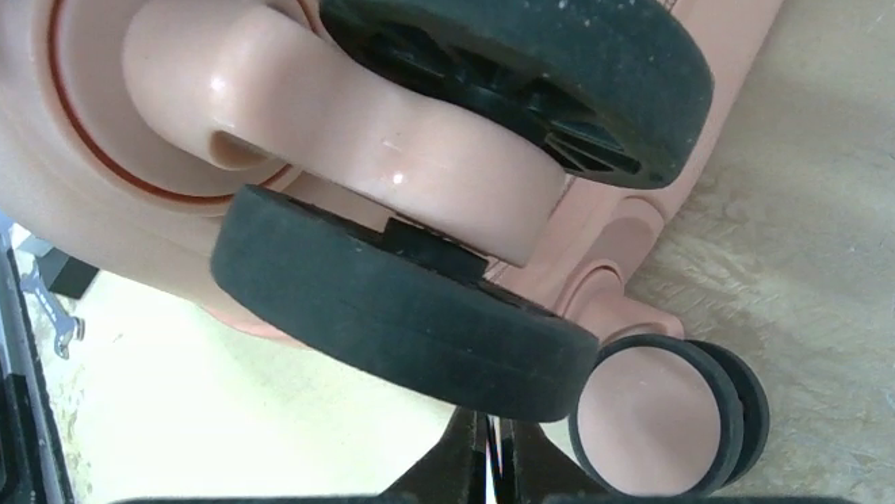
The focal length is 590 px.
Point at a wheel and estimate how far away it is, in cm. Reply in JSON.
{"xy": [381, 297], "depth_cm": 6.1}
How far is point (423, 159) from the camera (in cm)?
7.2
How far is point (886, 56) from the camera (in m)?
0.227
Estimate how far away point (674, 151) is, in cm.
6.9
